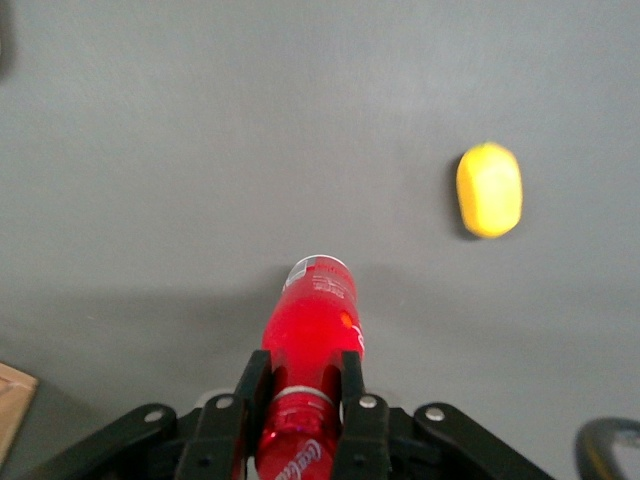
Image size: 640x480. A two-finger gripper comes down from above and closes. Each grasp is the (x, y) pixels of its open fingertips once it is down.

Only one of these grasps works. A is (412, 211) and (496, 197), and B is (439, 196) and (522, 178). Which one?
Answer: B

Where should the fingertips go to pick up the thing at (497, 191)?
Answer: [[438, 207], [525, 182]]

